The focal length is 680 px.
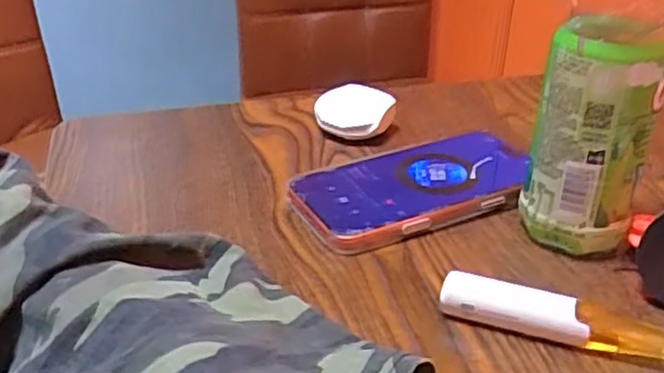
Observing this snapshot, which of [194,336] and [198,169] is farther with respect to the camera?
[198,169]

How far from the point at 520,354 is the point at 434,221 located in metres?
0.105

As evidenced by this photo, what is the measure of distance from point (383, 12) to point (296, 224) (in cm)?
108.3

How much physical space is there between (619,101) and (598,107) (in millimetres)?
10

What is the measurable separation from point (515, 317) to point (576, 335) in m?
0.028

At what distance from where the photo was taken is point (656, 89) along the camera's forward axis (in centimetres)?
33.7

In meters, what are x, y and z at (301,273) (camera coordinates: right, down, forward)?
(-0.017, 0.048, 0.375)

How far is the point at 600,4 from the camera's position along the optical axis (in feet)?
1.125

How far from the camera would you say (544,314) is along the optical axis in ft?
1.055

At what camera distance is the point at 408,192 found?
1.403 ft

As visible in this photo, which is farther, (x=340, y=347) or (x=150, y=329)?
(x=340, y=347)

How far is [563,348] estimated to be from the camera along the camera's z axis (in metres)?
0.326

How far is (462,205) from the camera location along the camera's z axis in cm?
41.7

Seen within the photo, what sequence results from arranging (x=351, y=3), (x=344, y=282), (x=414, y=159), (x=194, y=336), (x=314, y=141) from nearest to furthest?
(x=194, y=336) < (x=344, y=282) < (x=414, y=159) < (x=314, y=141) < (x=351, y=3)

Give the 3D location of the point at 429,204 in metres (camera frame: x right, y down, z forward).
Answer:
(0.059, 0.011, 0.416)

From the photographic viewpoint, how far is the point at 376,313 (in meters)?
0.345

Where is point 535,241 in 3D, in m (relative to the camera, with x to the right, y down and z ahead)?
(0.122, 0.033, 0.409)

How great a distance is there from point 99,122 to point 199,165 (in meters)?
0.112

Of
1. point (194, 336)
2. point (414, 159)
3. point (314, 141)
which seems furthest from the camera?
point (314, 141)

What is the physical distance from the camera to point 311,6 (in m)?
1.396

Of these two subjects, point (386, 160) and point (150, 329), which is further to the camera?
point (386, 160)

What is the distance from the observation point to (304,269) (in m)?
0.378

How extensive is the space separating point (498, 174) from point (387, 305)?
152mm
